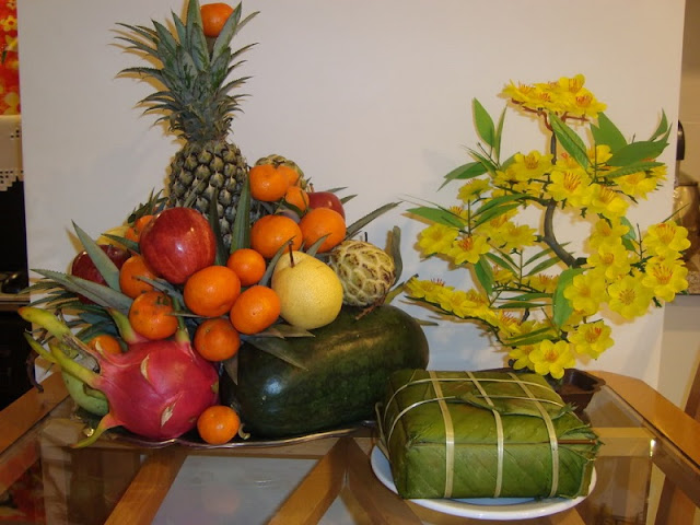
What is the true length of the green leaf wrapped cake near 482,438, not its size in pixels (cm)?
about 20.4 centimeters

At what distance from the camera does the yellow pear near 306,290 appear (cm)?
about 98.1 centimeters

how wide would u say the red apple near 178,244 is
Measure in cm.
about 7.8 centimeters

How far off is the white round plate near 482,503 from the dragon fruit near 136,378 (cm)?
about 36.1 centimeters

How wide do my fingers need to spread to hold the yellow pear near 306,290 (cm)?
about 8.6 centimeters

